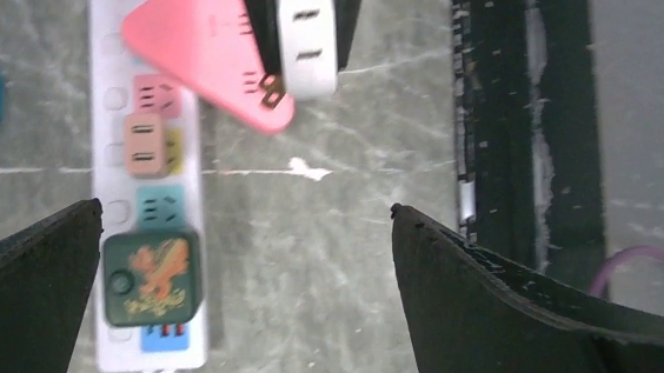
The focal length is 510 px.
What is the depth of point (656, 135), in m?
0.415
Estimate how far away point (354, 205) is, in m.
0.406
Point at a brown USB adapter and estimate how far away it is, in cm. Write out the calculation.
Location: (144, 124)
Edges: (145, 113), (145, 178)
Apparent span = 178 - 113 = 65 px
True span ~ 4.2 cm
Depth = focal length * true span / apparent span = 510 * 4.2 / 65 = 33.0 cm
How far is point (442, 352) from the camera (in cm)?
10.5
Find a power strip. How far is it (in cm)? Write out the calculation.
Location: (151, 351)
Edges: (95, 172), (201, 170)
Apparent span = sqrt((201 - 95)**2 + (172 - 170)**2) = 106 px
True span ~ 7.8 cm
Depth = focal length * true span / apparent span = 510 * 7.8 / 106 = 37.5 cm
